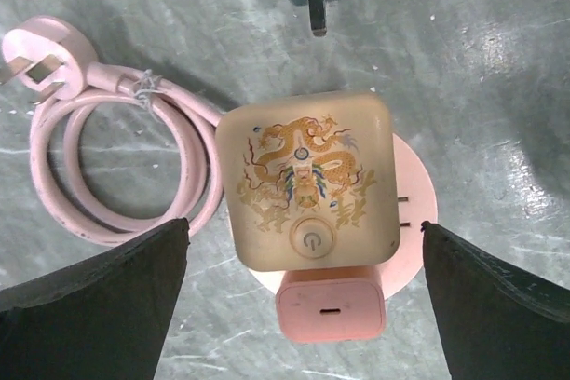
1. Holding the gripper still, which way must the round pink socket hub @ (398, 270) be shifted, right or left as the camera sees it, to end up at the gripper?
left
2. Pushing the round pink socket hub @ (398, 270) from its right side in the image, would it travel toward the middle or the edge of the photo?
the middle
